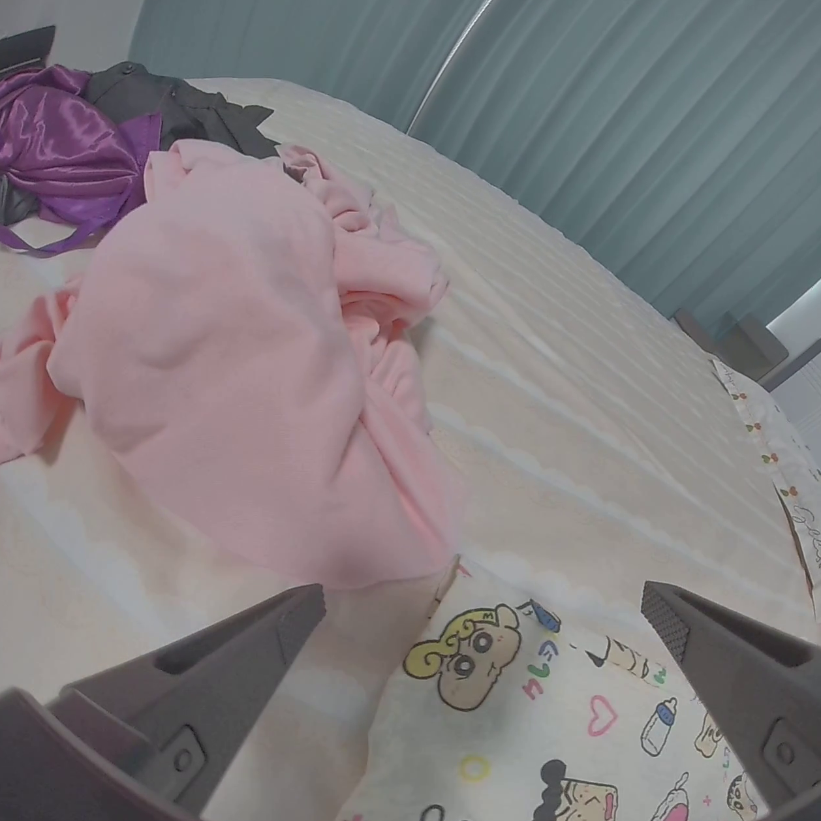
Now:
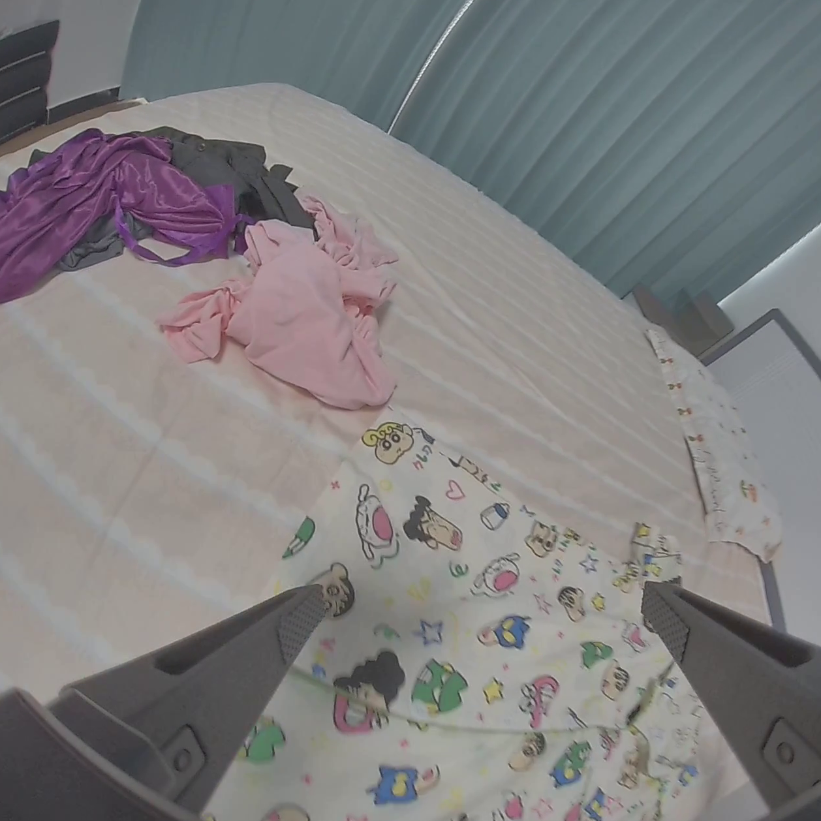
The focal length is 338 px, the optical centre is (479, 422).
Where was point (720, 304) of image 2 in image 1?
[769, 327]
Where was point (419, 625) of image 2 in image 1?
out of view
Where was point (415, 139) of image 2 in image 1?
[436, 142]
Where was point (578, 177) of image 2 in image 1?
[617, 188]
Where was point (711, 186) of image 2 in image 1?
[757, 198]
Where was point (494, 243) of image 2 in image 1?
[546, 253]
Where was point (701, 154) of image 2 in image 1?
[748, 163]
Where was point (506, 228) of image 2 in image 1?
[552, 239]
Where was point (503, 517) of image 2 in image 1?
[672, 727]
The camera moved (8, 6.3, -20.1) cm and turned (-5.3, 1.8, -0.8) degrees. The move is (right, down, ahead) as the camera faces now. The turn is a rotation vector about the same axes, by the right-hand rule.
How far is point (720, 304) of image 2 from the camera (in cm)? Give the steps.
Match in image 1: (769, 327)
Lens distortion: too large to triangulate
Depth by eye: about 140.8 cm
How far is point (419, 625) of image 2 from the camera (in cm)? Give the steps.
Match in image 1: out of view, so can't triangulate
Depth by eye: about 25.1 cm
